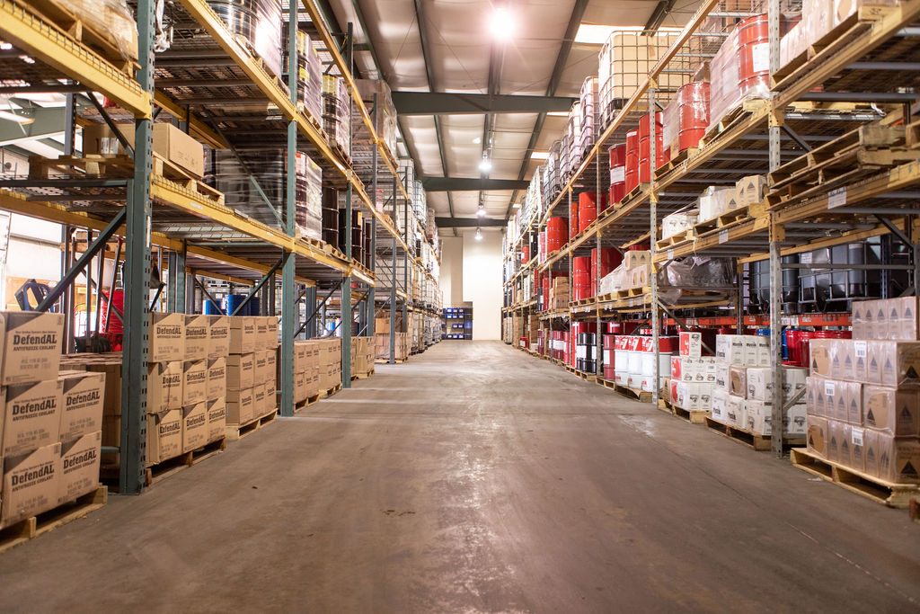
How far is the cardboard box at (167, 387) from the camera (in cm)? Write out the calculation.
Edges: (165, 362), (165, 411)
Real size: about 32.6 cm
Apparent size = 411 - 362 = 49 px
Focal length: about 520 px
Distance = focal length * real size / apparent size = 520 * 32.6 / 49 = 346.0 cm
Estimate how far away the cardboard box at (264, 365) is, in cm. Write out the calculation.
Edges: (265, 350), (265, 382)
Real size: about 32.8 cm
Apparent size = 382 - 350 = 32 px
Distance = focal length * real size / apparent size = 520 * 32.8 / 32 = 533.0 cm
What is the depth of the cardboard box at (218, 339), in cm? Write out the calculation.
Edges: (216, 315), (221, 356)
Real size: about 34.2 cm
Apparent size = sqrt((221 - 216)^2 + (356 - 315)^2) = 41 px
Distance = focal length * real size / apparent size = 520 * 34.2 / 41 = 433.8 cm
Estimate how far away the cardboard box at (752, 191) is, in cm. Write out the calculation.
Edges: (751, 175), (750, 204)
Real size: about 25.4 cm
Apparent size = sqrt((751 - 750)^2 + (204 - 175)^2) = 29 px
Distance = focal length * real size / apparent size = 520 * 25.4 / 29 = 455.4 cm
